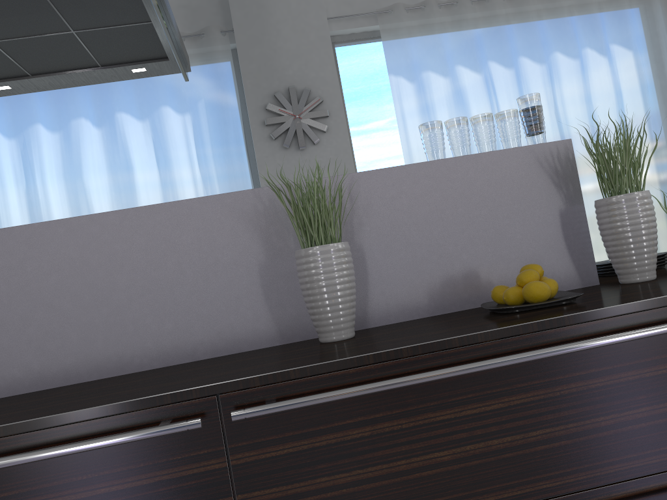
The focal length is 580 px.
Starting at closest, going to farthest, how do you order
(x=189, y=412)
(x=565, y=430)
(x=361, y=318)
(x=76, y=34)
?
(x=189, y=412) < (x=565, y=430) < (x=361, y=318) < (x=76, y=34)

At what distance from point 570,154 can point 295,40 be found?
334 cm

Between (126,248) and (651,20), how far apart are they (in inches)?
204

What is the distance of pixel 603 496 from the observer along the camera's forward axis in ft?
3.94

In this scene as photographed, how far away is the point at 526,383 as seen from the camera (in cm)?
120

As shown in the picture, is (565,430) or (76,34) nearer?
(565,430)

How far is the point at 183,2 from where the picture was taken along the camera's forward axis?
467 centimetres

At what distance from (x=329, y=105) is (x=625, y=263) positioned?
334cm

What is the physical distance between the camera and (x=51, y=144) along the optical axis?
441 cm

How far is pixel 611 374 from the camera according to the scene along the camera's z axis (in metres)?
1.22

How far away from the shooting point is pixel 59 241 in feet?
5.14

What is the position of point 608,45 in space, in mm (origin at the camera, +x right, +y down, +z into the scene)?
(2360, -1761, 4966)

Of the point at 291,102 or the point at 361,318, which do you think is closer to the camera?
the point at 361,318

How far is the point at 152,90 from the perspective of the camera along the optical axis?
455cm

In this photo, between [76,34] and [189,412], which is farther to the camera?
[76,34]

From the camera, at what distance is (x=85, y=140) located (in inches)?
177

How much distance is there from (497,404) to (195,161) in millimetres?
3757

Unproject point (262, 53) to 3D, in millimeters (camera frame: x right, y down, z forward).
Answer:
(-559, -1552, 4566)

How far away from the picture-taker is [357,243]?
5.42ft

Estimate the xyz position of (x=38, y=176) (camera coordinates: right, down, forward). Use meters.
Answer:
(-2.26, -0.56, 4.43)

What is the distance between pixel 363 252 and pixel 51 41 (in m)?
1.43

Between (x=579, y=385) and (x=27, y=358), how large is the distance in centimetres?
137

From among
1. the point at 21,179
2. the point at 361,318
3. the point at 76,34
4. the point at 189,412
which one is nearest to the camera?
the point at 189,412
